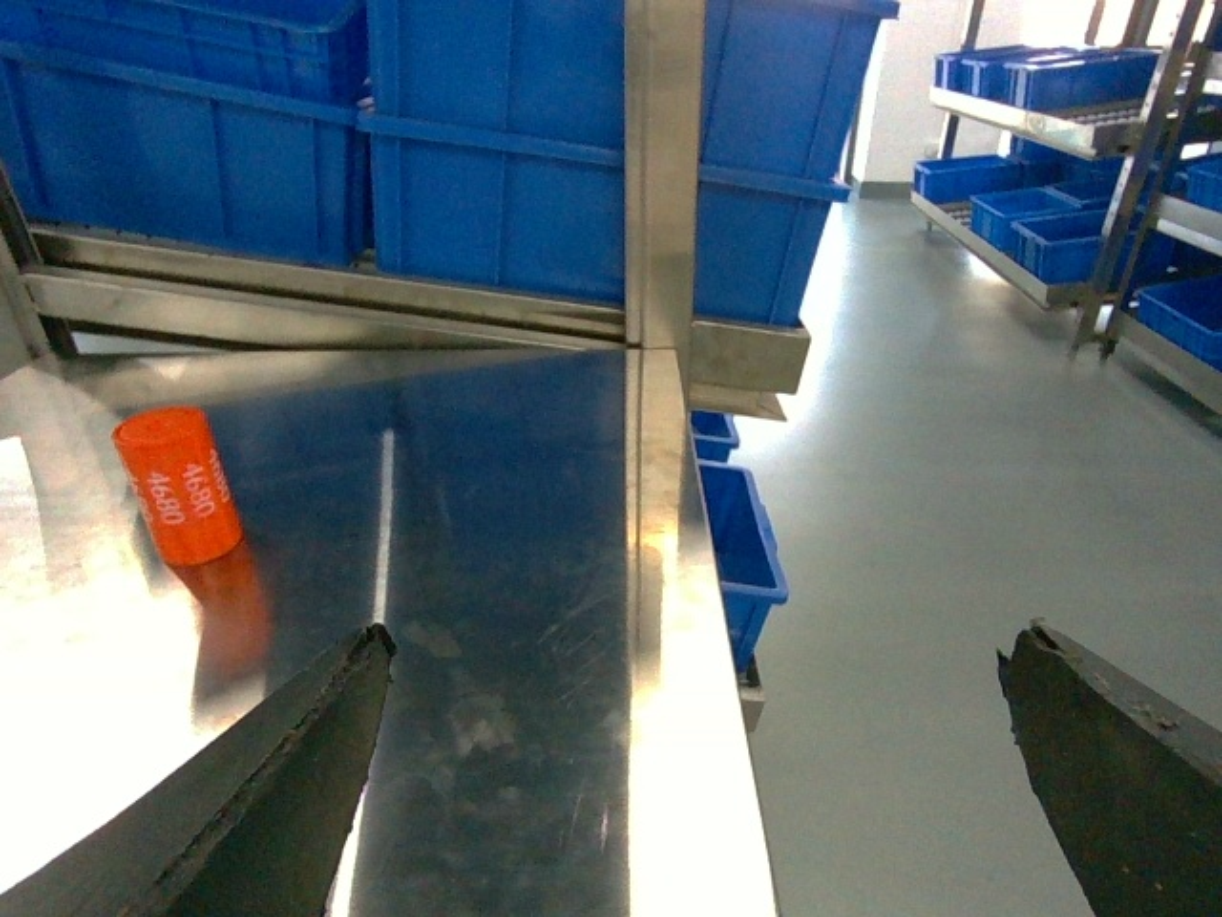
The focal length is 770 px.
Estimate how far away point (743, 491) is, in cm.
128.8
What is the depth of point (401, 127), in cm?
71.6
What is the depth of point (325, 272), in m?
0.765
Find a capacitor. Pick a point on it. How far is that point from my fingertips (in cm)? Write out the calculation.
Where the fingertips would meet: at (692, 649), depth ≈ 10.1 cm
Capacitor: at (176, 488), depth ≈ 42.9 cm
Forward = object depth − fingertip depth = 42.9 − 10.1 = 32.8 cm
Right of the fingertips ≈ -26.0 cm
Down from the fingertips ≈ -1.6 cm
Straight-line distance = √(forward² + right² + down²) = √(32.8² + (-26.0)² + (-1.6)²) = 41.9 cm
